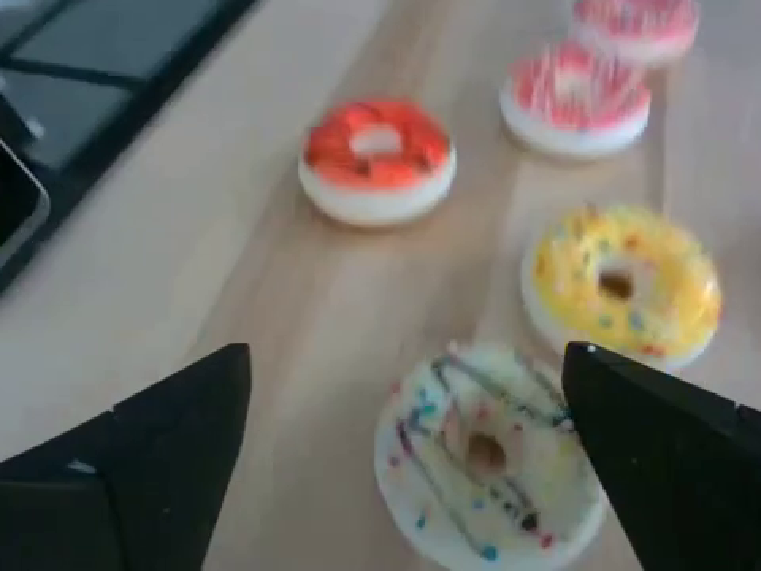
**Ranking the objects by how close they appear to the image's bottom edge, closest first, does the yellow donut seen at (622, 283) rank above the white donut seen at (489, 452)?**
no

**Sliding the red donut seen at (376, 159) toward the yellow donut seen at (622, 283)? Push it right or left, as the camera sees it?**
right

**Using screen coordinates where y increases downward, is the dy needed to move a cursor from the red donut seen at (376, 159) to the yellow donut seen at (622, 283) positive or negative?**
positive

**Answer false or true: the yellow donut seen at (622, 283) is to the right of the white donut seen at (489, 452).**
true

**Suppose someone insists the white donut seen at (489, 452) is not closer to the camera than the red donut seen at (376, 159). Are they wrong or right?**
wrong

